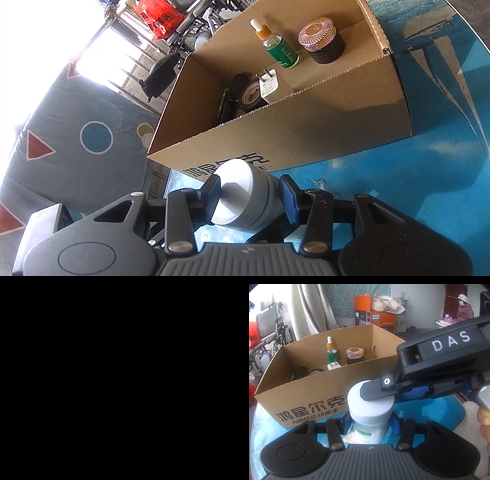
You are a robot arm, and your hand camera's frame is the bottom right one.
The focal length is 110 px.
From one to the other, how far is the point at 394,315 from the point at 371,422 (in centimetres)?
160.1

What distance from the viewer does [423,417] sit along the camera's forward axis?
221mm

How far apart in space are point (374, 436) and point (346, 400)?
0.312 ft

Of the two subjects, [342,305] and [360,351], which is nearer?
[360,351]

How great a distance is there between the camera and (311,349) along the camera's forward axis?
1.012 feet

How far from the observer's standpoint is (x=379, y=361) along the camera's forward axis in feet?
0.568

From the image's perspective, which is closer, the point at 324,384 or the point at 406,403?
the point at 324,384

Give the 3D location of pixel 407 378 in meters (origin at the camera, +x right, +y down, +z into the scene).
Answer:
(0.020, -0.005, 0.060)

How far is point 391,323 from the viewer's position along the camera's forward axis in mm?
1390

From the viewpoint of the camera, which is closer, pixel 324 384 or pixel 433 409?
pixel 324 384

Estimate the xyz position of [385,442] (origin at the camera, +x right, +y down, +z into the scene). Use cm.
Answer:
(2.8, 10.1, 18.6)

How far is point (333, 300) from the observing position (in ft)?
4.522

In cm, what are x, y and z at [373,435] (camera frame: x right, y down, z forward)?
(0.5, 6.3, 13.5)

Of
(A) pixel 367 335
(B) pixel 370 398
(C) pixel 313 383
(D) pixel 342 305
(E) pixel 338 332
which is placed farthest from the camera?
(D) pixel 342 305

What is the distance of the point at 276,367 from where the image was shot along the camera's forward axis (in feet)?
0.676

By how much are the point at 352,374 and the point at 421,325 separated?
3188mm

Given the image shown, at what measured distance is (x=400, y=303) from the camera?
1.710m

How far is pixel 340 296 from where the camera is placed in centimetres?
138.5

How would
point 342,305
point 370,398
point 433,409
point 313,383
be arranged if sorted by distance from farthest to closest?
1. point 342,305
2. point 433,409
3. point 313,383
4. point 370,398

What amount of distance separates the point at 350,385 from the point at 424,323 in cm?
330.9

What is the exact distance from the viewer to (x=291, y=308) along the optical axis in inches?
29.06

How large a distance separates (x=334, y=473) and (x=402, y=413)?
0.211 m

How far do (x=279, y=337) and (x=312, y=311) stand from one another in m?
0.477
